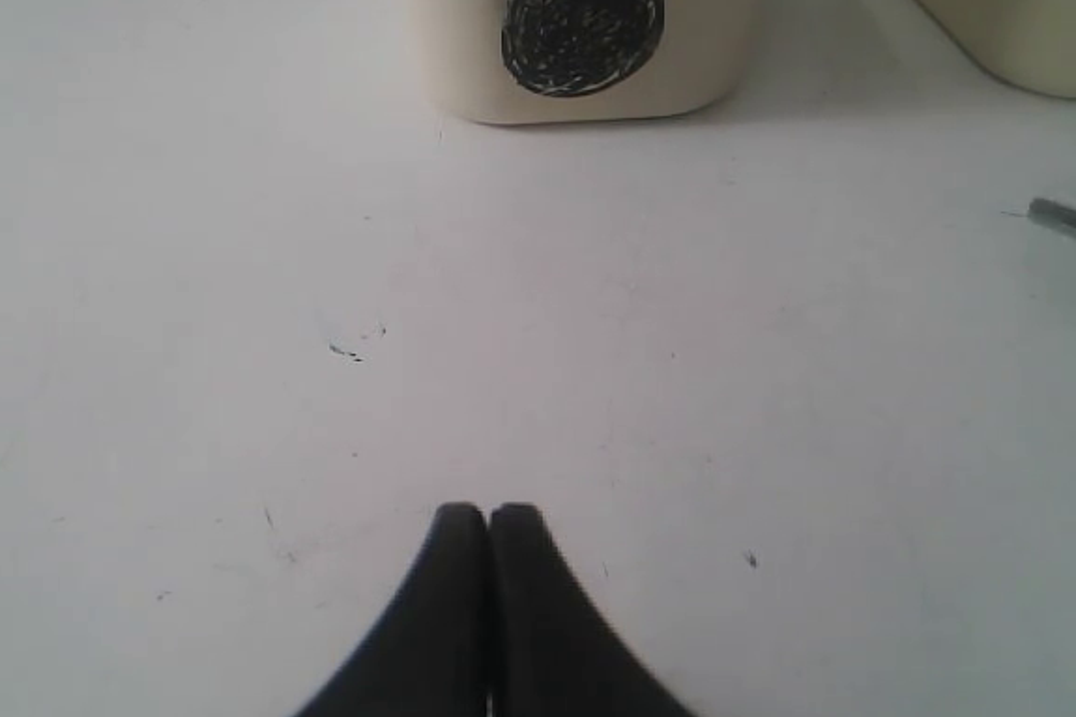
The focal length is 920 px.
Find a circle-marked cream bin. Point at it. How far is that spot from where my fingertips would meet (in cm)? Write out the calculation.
Where the fingertips would meet: pixel (486, 571), depth ≈ 12.0 cm
Circle-marked cream bin: pixel (579, 21), depth ≈ 38.3 cm
Ahead = object depth - fingertip depth = 38.3 - 12.0 = 26.3 cm
Right of the fingertips ≈ 4.2 cm
Down from the fingertips ≈ -15.8 cm
Distance = √(ahead² + right² + down²) = √(26.3² + 4.2² + (-15.8)²) = 31.0 cm
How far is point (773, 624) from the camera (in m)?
0.24
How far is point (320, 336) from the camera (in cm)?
33.0
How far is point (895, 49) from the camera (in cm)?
46.6
